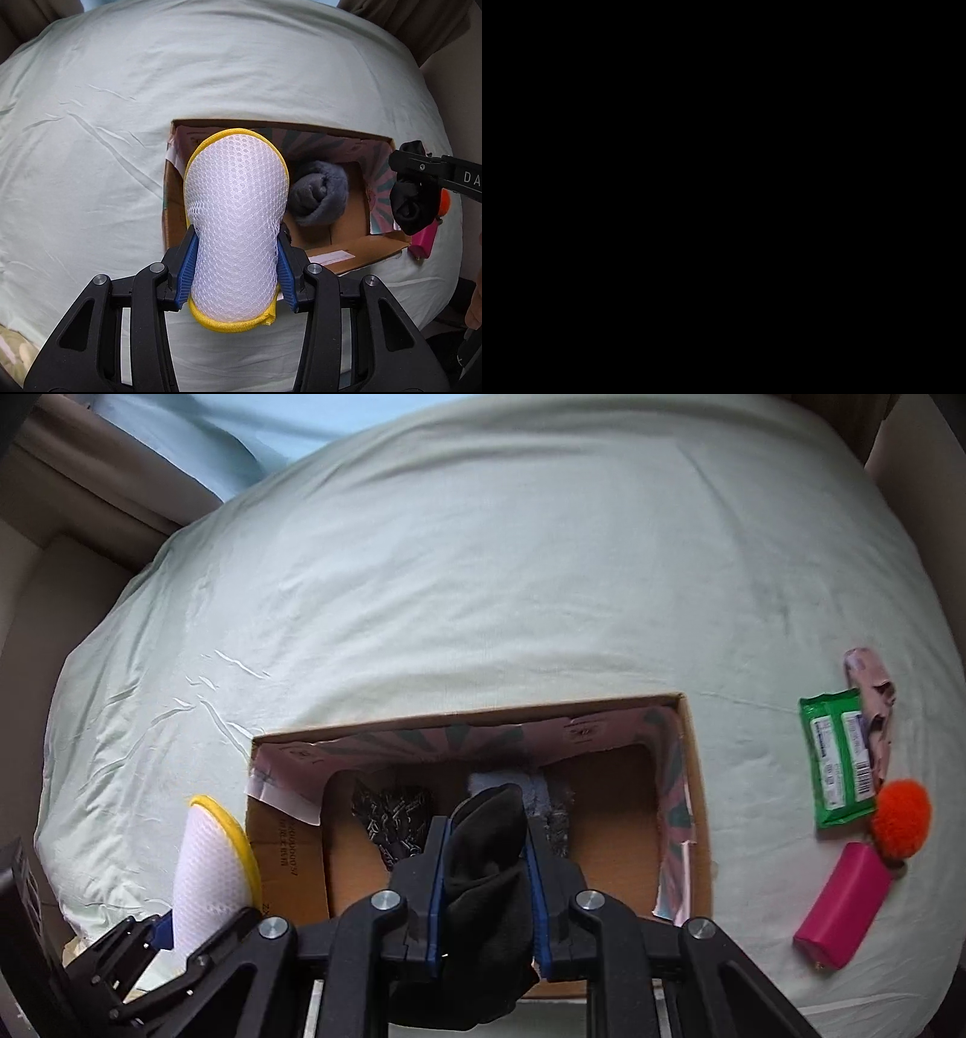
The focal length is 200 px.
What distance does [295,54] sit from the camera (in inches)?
13.64

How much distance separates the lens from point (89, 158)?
0.234m

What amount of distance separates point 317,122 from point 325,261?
0.745 feet

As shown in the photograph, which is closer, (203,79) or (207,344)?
(207,344)

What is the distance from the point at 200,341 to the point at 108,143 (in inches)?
12.04

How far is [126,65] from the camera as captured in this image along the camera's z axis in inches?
11.20

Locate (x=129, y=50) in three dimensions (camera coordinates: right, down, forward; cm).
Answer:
(-24.3, -31.8, 29.7)

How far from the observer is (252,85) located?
0.303 meters

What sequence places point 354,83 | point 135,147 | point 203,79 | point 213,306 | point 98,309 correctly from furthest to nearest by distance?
1. point 354,83
2. point 203,79
3. point 135,147
4. point 213,306
5. point 98,309

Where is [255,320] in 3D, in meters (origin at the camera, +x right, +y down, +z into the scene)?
(0.007, 0.060, 0.082)

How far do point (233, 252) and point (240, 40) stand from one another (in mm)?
439

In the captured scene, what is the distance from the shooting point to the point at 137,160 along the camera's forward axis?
0.245m

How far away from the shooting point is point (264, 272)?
92 mm

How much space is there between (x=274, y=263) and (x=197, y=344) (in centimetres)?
20.1

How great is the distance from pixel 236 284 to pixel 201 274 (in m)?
0.018

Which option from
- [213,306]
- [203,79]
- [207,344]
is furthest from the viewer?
[203,79]

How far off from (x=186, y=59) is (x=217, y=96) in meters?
0.117

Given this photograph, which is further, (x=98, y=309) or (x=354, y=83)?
(x=354, y=83)

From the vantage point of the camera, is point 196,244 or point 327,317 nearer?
point 327,317

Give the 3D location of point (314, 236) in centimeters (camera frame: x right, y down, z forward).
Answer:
(10.0, 5.5, 25.3)

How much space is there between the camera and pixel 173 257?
8.5cm

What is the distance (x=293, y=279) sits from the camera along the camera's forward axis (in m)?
0.074

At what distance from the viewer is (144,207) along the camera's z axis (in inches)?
9.22
